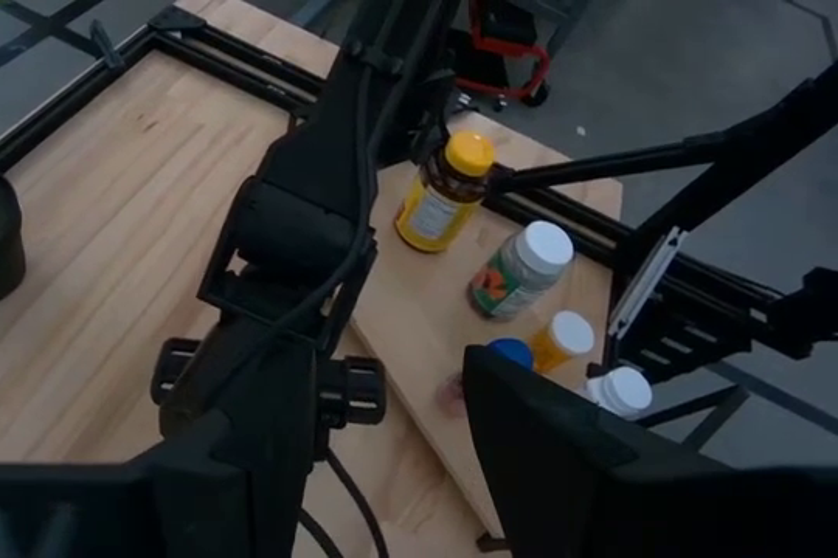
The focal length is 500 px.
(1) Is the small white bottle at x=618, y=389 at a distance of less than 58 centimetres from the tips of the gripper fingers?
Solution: yes
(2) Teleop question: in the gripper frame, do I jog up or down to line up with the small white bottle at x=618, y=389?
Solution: down
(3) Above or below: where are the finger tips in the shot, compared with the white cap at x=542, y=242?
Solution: below
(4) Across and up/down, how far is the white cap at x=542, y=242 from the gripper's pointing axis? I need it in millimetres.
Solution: right: 169 and down: 68
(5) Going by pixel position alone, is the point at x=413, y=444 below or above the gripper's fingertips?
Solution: below
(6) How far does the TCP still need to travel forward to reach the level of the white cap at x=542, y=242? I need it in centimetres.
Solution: 35.5
